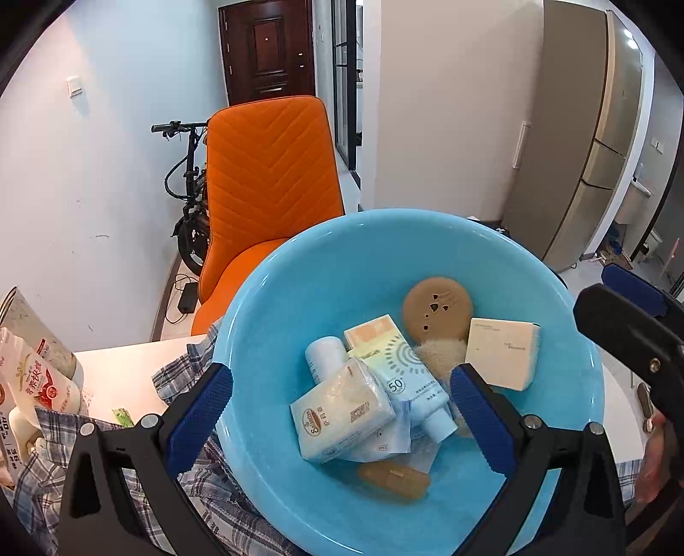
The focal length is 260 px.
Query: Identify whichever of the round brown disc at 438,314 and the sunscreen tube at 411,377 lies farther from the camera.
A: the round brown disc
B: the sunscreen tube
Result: A
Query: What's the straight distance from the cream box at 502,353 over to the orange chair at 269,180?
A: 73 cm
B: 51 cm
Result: A
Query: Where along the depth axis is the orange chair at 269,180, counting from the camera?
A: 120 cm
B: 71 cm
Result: B
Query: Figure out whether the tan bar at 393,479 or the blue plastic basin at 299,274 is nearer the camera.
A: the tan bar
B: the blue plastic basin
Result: A
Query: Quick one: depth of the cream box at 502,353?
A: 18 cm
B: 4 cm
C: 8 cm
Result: A
